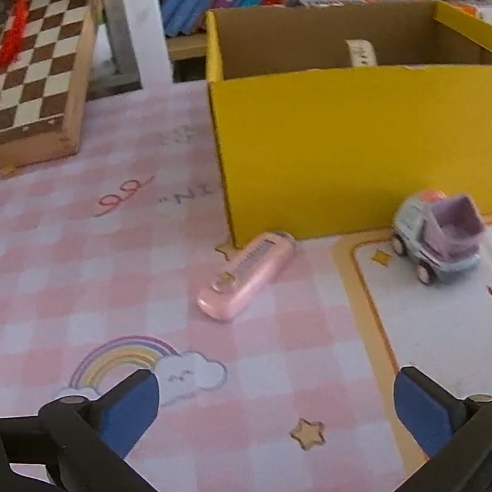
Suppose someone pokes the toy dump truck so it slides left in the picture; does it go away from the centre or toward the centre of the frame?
toward the centre
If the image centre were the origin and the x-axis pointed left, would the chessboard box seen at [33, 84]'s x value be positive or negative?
positive
